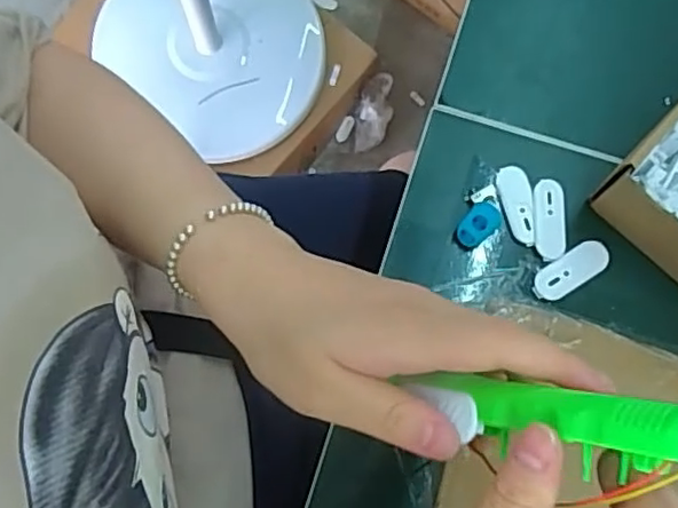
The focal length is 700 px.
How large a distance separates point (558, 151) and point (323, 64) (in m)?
0.775

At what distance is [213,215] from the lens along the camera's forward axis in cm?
32.6

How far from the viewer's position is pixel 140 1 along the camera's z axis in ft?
3.652

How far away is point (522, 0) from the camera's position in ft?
1.514

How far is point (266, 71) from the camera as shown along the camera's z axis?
1107mm

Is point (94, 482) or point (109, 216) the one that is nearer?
point (94, 482)

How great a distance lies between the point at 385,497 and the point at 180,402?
0.130 meters

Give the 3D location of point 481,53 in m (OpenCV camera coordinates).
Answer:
(0.092, -0.130, 0.454)

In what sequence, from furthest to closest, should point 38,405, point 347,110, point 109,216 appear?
point 347,110 > point 109,216 > point 38,405

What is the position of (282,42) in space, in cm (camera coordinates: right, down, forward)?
(-9.1, -33.8, 112.1)

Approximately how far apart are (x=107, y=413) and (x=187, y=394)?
0.487ft

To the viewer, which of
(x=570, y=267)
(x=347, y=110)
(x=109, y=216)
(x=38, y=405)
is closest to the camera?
(x=38, y=405)

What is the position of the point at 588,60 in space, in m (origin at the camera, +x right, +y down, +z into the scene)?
(0.160, -0.125, 0.451)

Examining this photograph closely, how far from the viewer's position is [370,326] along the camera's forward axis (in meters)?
0.267

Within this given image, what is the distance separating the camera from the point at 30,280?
0.876ft

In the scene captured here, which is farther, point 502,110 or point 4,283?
point 502,110

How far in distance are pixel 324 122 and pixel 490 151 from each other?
760 millimetres

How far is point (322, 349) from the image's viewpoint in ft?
0.894

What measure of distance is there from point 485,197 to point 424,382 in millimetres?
180

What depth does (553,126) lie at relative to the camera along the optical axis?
0.438 m

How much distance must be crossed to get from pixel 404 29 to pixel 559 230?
0.904 metres

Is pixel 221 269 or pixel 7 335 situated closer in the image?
pixel 7 335

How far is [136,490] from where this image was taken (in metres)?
0.281
